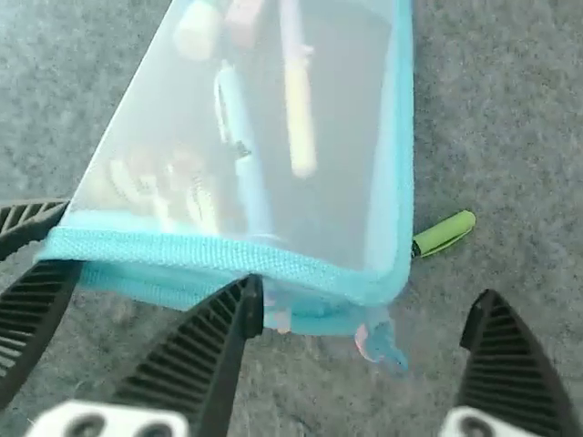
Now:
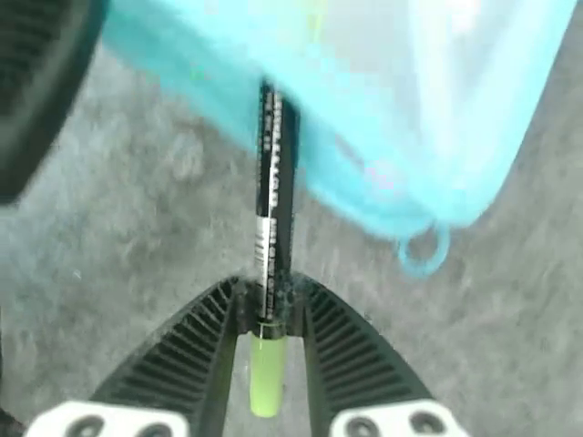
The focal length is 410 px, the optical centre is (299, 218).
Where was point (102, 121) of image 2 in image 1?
hidden
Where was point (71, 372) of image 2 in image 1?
out of view
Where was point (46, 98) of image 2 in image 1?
moved
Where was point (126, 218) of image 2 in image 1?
[73, 362]
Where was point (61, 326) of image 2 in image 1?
out of view
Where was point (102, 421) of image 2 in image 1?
on the gripper
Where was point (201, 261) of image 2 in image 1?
hidden
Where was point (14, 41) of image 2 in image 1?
moved
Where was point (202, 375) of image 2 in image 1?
on the gripper
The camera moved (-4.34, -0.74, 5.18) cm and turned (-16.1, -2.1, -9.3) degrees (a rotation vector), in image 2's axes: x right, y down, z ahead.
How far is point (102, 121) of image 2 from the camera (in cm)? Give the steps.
Same point in image 1: hidden, so can't triangulate
Estimated depth ≈ 19.7 cm
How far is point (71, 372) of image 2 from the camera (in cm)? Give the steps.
Same point in image 1: out of view, so can't triangulate
Estimated depth ≈ 23.1 cm
